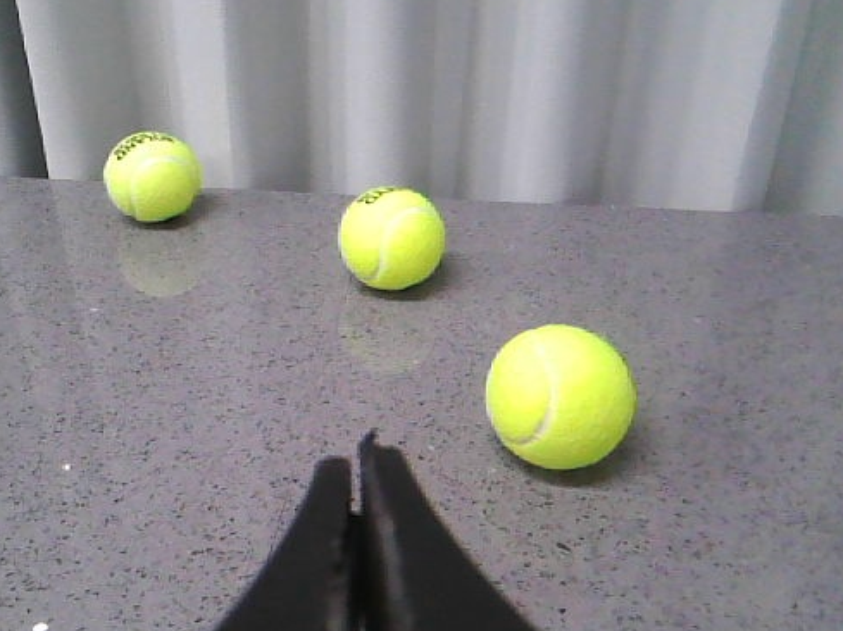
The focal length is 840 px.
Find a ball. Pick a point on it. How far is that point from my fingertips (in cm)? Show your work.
Where the fingertips would meet: at (363, 514), depth ≈ 11.7 cm
Ball: at (559, 393), depth ≈ 36.6 cm
Ahead = object depth - fingertip depth = 36.6 - 11.7 = 24.9 cm
Right of the fingertips ≈ 8.6 cm
Down from the fingertips ≈ 1.5 cm
Distance = sqrt(ahead^2 + right^2 + down^2) = sqrt(24.9^2 + 8.6^2 + 1.5^2) = 26.4 cm
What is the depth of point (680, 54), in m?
0.623
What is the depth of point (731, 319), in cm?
51.1
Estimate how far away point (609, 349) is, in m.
0.385
